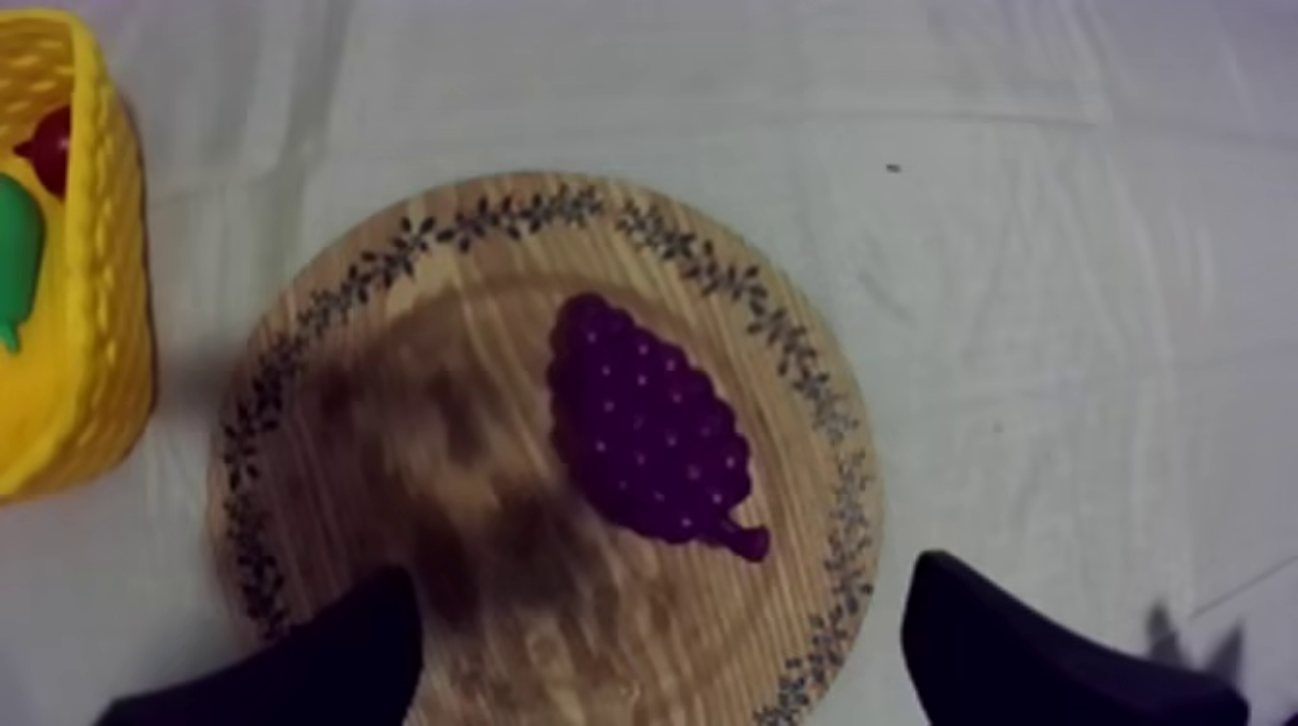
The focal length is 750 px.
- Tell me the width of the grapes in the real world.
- My estimate is 8.4 centimetres.
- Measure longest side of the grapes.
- 14.8 centimetres.
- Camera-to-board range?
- The depth is 35.0 centimetres.
